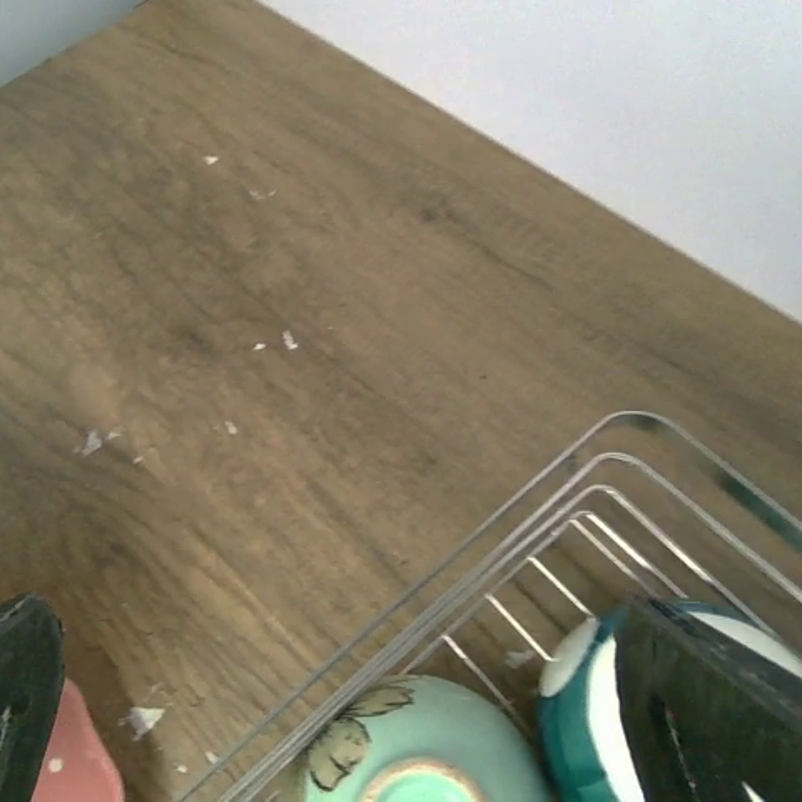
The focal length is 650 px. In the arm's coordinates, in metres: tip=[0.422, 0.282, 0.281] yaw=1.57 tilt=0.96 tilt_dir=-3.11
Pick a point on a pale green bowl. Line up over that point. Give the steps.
Pale green bowl: at (420, 739)
Spot straight below the gripper: (359, 723)
Gap right in the image ≈ 0.024 m
Gap up in the image ≈ -0.006 m
Image right, in the arm's axes = (cos(yaw), sin(yaw)) = (cos(1.57), sin(1.57)) = (0.001, 1.000)
Image up, in the arm's axes = (-sin(yaw), cos(yaw)) = (-1.000, 0.001)
Move = gap right × image right + gap up × image up = 0.024 × (0.001, 1.000) + (-0.006) × (-1.000, 0.001) = (0.006, 0.024) m
Goal = tip + move = (0.422, 0.282) + (0.006, 0.024) = (0.428, 0.306) m
Length of the move = √(0.006² + 0.024²) = 0.025 m
Lined up before the move (within 0.02 m)? 0.025 ≥ 0.02, so no
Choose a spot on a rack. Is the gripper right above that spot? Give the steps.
Rack: at (639, 508)
Spot straight below the gripper: (359, 723)
Gap right in the image ≈ 0.159 m
Gap up in the image ≈ 0.113 m
Image right, in the arm's axes = (cos(yaw), sin(yaw)) = (cos(1.57), sin(1.57)) = (0.001, 1.000)
Image up, in the arm's axes = (-sin(yaw), cos(yaw)) = (-1.000, 0.001)
Move = gap right × image right + gap up × image up = 0.159 × (0.001, 1.000) + 0.113 × (-1.000, 0.001) = (-0.113, 0.159) m
Goal = tip + move = (0.422, 0.282) + (-0.113, 0.159) = (0.309, 0.441) m
Length of the move = √((-0.113)² + 0.159²) = 0.195 m
Lined up (within 0.02 m)? 0.195 ≥ 0.02, so no
